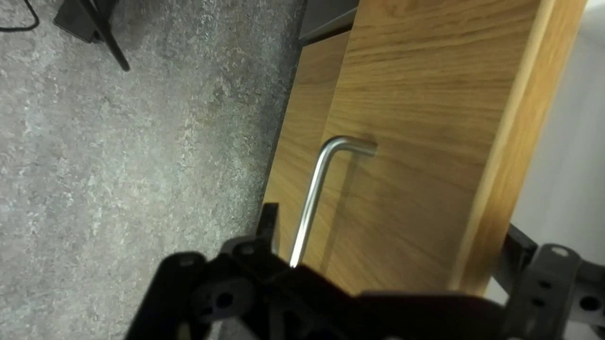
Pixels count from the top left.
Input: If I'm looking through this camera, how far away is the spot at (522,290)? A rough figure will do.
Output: 9 centimeters
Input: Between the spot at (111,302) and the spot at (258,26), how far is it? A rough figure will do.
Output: 79 centimeters
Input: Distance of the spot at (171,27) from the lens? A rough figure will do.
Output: 79 centimeters
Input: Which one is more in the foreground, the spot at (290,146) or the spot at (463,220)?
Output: the spot at (463,220)
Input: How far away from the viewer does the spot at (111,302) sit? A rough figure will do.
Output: 87 centimeters
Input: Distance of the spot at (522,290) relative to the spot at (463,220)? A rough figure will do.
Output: 4 centimeters
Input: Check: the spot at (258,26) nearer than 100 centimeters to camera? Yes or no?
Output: yes
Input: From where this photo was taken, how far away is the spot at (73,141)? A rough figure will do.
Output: 77 centimeters
